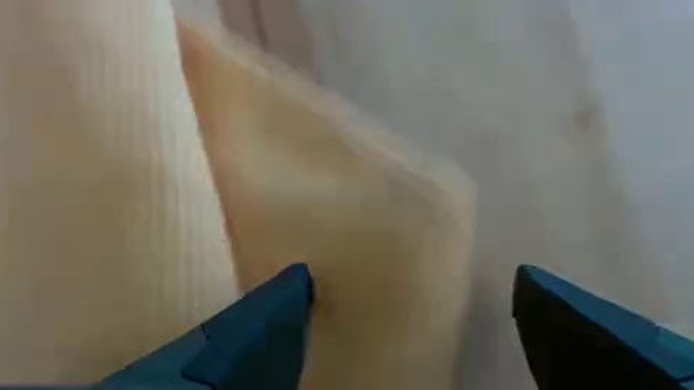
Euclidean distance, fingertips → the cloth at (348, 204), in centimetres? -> 3.0
